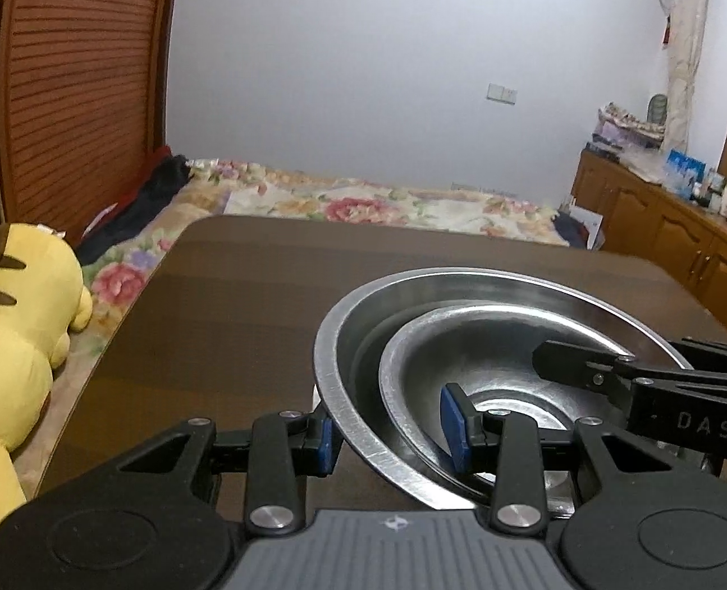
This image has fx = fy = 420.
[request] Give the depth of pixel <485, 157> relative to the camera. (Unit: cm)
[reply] It's roughly 211.4 centimeters from the lens.
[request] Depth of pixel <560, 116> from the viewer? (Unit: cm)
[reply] About 198.1 centimeters from the camera.
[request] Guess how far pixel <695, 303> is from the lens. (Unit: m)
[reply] That's 0.446 meters.
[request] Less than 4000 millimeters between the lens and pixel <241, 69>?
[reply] Yes
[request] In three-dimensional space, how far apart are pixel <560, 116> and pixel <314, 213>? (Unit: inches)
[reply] About 64.6 inches.
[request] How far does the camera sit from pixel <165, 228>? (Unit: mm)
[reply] Estimated at 899 millimeters.
